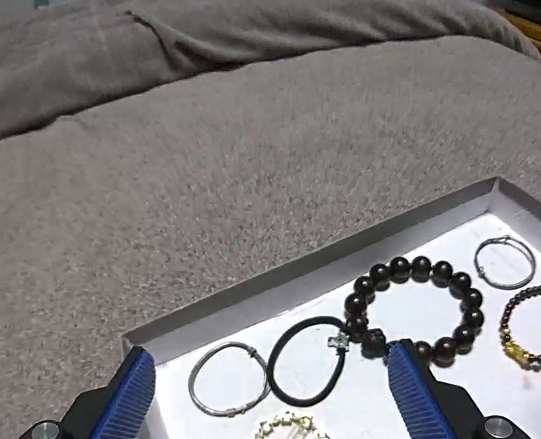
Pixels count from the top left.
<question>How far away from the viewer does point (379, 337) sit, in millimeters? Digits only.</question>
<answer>210</answer>
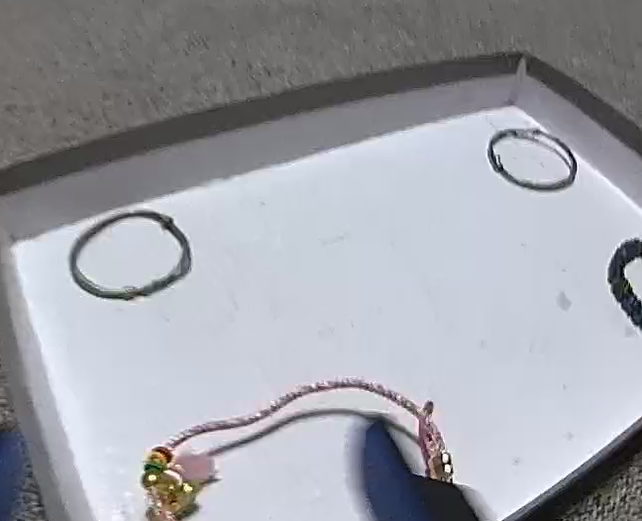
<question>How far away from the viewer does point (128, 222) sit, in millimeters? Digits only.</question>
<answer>242</answer>
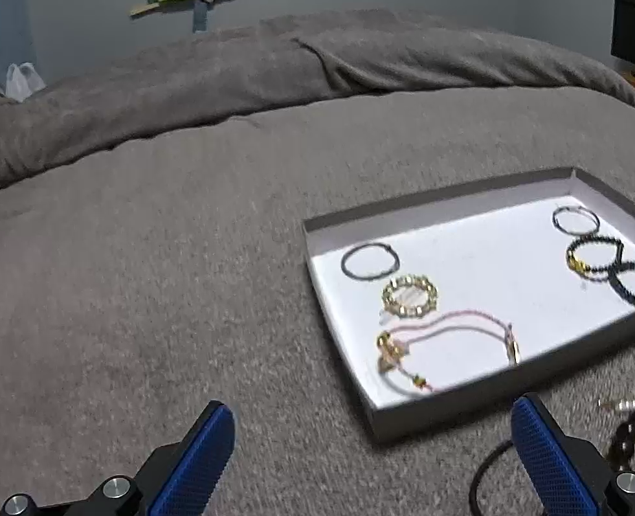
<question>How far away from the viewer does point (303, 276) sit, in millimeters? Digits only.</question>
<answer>329</answer>
